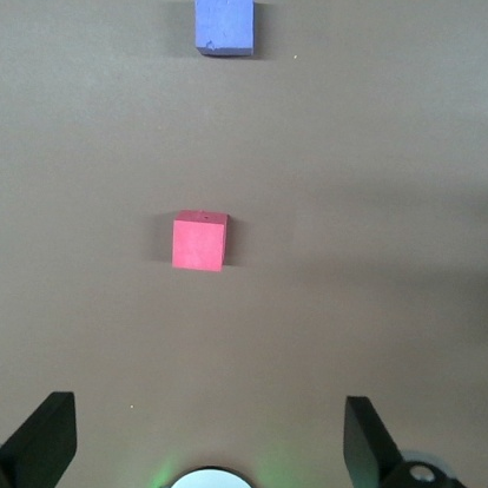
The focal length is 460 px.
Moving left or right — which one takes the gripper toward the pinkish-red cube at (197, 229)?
left
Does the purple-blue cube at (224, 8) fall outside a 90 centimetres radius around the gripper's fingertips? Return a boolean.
False
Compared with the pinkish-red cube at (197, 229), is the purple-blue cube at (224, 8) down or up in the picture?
up
